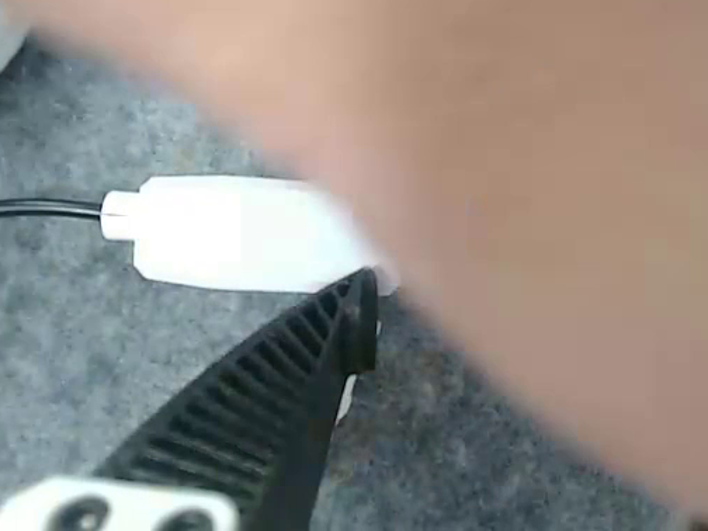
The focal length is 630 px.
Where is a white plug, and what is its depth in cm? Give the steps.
Pixel: (229, 229)
Opposite edges: (101, 228), (362, 238)
Size in the image = √((362 - 101)² + (238 - 228)²) = 261 px
True size ≈ 5.6 cm
Depth = focal length × true size / size in the image = 630 × 5.6 / 261 = 13.5 cm
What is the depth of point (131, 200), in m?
0.137
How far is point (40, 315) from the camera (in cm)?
13.4
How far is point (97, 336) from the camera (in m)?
0.135
